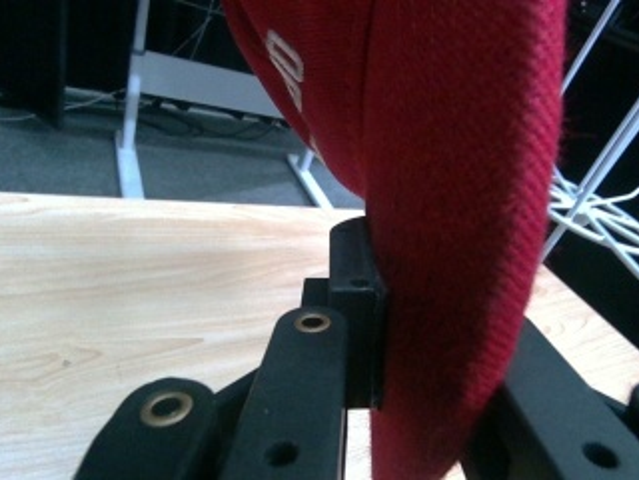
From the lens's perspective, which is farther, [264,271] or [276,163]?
[276,163]

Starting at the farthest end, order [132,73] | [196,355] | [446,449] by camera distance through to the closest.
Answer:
[132,73]
[196,355]
[446,449]

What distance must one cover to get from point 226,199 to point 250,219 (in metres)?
1.16

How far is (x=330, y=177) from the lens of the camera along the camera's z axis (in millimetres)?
2042

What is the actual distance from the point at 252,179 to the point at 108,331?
5.027 ft

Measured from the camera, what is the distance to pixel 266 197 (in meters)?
1.74

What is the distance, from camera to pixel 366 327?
81 mm

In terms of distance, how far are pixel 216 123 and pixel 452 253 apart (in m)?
2.22

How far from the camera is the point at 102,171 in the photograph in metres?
1.52

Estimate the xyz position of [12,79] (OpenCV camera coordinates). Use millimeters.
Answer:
(-1000, -526, 1454)

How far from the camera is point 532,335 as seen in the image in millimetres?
73

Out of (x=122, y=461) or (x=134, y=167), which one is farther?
(x=134, y=167)

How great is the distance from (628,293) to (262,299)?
3.970 feet

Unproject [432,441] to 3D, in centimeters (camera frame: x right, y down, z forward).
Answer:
(1.9, 3.4, 7.2)

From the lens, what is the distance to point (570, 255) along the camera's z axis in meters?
1.32

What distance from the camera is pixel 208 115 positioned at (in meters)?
2.19

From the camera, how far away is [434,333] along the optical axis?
0.07 meters

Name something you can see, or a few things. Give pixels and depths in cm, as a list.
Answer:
- red fabric (460, 201): 6.1 cm
